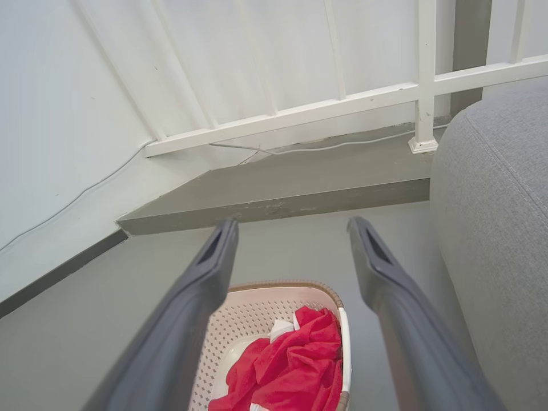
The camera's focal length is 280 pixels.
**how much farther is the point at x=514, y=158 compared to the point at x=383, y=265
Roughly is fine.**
Seen from the camera, the point at x=514, y=158 lies further off than the point at x=383, y=265 by about 8 in.

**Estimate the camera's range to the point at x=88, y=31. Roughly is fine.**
The estimated depth of the point at x=88, y=31 from the camera is 29 in.

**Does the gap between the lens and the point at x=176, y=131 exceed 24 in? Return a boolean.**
true

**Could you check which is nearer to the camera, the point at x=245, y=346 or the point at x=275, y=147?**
In the comparison between the point at x=245, y=346 and the point at x=275, y=147, the closer to the camera is the point at x=245, y=346.

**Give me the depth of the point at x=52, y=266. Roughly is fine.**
From where the picture was taken, the point at x=52, y=266 is about 36 in away.

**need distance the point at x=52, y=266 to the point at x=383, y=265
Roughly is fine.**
The 3D distance between the point at x=52, y=266 and the point at x=383, y=265 comes to 45 in.

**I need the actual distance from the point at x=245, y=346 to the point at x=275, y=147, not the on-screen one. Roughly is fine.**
The segment joining the point at x=245, y=346 and the point at x=275, y=147 has a length of 29 in.

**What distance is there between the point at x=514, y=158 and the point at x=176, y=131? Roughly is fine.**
The segment joining the point at x=514, y=158 and the point at x=176, y=131 has a length of 36 in.

